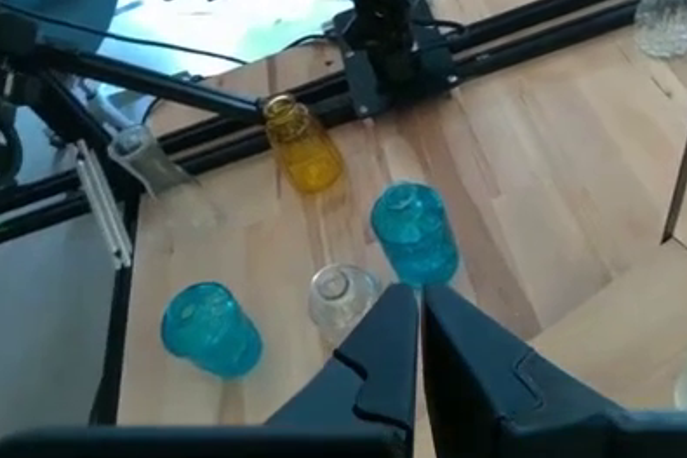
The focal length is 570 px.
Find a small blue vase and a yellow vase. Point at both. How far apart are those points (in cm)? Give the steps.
Small blue vase: pixel (209, 333), depth ≈ 47.1 cm
Yellow vase: pixel (303, 147), depth ≈ 58.8 cm
Offset across the image ≈ 18.1 cm
Depth offset = 58.8 - 47.1 = 11.7 cm
Distance = sqrt(offset across the image^2 + depth offset^2) = sqrt(18.1^2 + 11.7^2) = 21.6 cm
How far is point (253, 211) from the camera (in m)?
0.645
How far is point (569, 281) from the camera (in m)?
0.487
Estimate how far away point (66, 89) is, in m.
0.594
